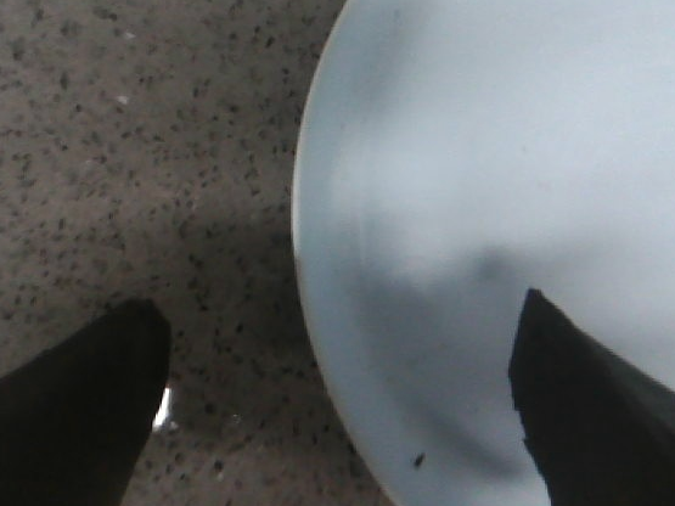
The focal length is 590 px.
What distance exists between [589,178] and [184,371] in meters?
0.108

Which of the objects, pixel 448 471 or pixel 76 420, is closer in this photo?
pixel 76 420

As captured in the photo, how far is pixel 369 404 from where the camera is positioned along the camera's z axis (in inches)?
5.60

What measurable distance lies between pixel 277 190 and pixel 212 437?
60mm

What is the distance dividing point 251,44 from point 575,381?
10.5 centimetres

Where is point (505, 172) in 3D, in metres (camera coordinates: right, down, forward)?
(0.041, -0.020, 0.145)

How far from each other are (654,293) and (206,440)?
0.370 feet

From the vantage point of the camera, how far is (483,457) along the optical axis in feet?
0.476

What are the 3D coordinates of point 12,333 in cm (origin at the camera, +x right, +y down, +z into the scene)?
(-7.7, 1.9, 14.4)

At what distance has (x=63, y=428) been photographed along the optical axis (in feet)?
0.271

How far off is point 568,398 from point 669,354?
0.066 meters

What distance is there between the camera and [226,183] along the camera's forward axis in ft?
0.474

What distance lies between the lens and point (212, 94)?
14.4 cm

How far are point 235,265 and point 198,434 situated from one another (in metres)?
0.041

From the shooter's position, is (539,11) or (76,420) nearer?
(76,420)

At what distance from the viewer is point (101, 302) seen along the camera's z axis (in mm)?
145

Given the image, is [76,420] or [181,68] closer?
[76,420]

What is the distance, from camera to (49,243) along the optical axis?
0.144 metres

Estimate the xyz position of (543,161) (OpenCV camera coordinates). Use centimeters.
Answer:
(5.0, -2.2, 14.5)

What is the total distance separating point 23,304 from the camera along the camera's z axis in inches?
5.68

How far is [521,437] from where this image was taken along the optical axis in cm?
14.5
